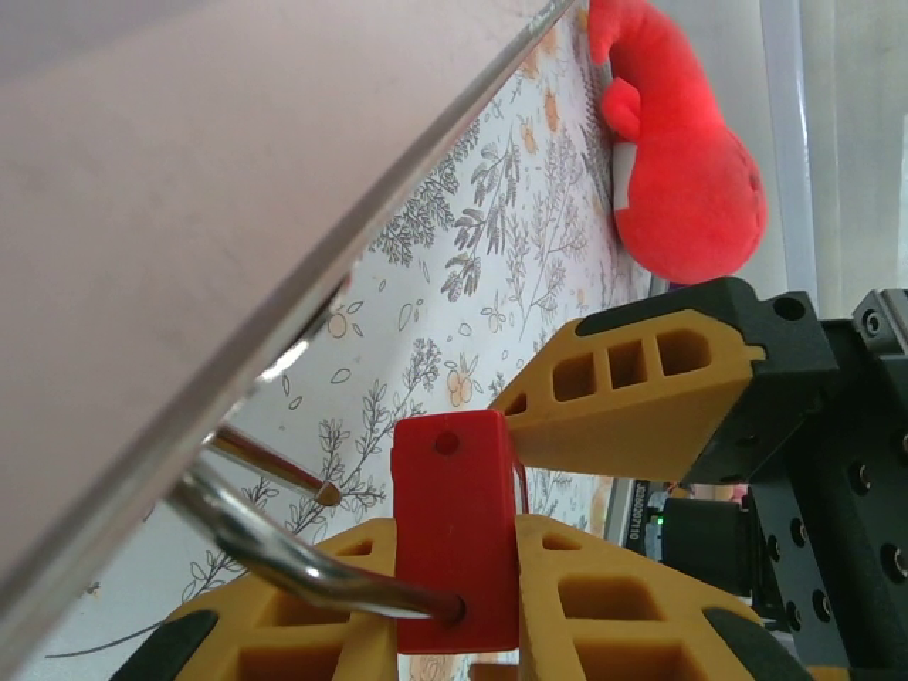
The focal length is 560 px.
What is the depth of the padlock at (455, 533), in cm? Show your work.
Actual size ≈ 3.8 cm
Edges: (451, 413), (460, 652)
Apparent size = √((460 - 451)² + (652 - 413)²) = 239 px
Distance = focal length × actual size / apparent size = 560 × 3.8 / 239 = 8.9 cm
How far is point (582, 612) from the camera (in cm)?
6.2
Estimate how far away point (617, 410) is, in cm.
12.0
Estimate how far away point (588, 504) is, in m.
0.319
